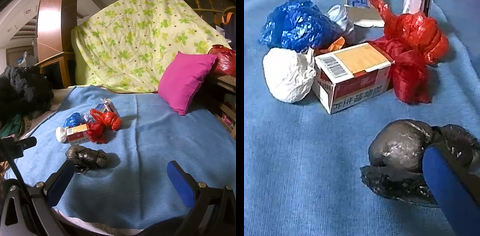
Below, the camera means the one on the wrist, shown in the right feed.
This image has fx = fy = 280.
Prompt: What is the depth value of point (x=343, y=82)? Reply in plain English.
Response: Estimated at 266 millimetres.

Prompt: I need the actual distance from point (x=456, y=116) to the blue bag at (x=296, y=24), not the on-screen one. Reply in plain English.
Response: About 225 millimetres, straight-line.

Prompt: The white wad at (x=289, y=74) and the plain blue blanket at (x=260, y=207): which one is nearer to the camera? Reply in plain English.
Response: Looks like the plain blue blanket.

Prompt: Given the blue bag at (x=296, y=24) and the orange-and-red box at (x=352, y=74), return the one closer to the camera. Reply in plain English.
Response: That would be the orange-and-red box.

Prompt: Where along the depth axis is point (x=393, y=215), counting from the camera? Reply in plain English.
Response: 237 millimetres or so.

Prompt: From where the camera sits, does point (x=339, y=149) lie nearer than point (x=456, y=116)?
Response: yes

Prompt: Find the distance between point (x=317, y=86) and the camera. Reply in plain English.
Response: Roughly 286 millimetres from the viewpoint.

